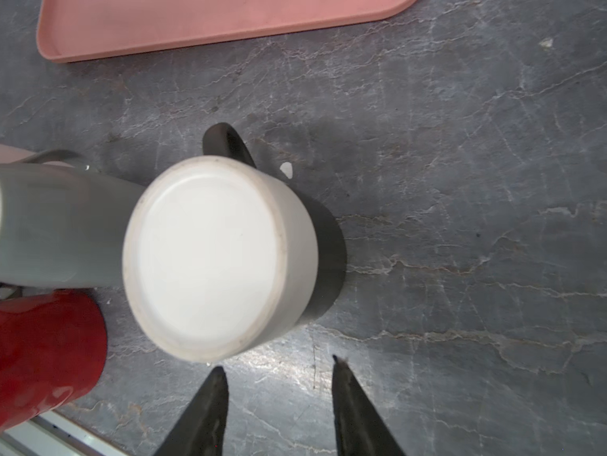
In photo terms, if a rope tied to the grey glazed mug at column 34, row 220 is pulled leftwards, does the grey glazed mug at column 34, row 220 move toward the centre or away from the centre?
Away from the centre.
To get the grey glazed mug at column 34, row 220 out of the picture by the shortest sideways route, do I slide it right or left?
Left.
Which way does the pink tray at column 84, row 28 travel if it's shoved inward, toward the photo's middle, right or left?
Right.
